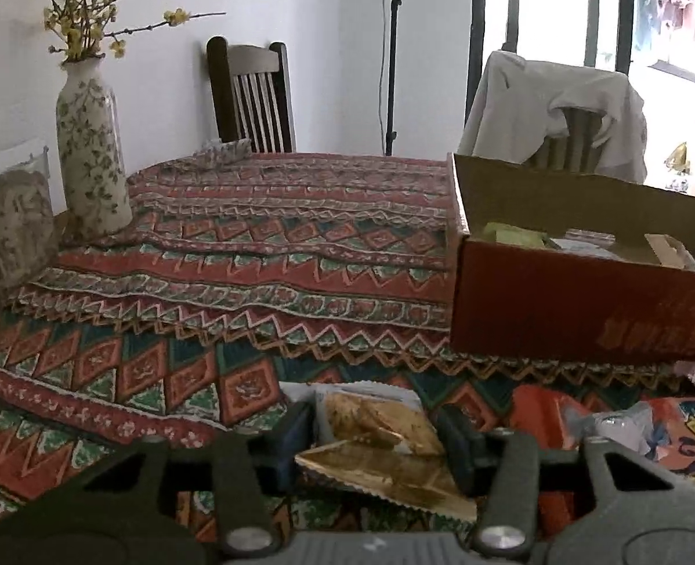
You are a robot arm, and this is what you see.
camera depth of pixel (241,455):
8.7cm
pixel (333,161) z-depth:
66.5cm
farther target (pixel (165,205), pixel (492,97)):
pixel (492,97)
measured distance pixel (492,97) to pixel (192,46):
81.4cm
camera range to pixel (100,25):
34.8cm
pixel (192,46) depth from viewpoint:
72.0cm
